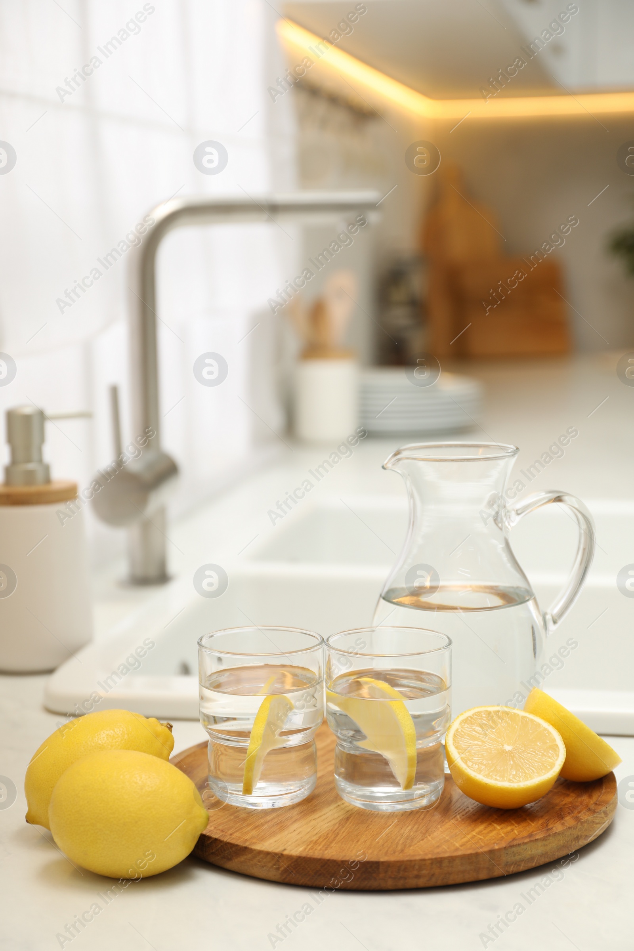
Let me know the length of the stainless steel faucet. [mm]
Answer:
366
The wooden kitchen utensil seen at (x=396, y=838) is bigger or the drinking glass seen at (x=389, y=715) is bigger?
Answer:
wooden kitchen utensil
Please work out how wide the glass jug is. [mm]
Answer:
176
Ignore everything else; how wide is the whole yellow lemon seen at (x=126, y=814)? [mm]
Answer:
71
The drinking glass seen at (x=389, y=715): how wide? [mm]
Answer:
72
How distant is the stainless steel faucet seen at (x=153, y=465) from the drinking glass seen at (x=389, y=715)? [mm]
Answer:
543
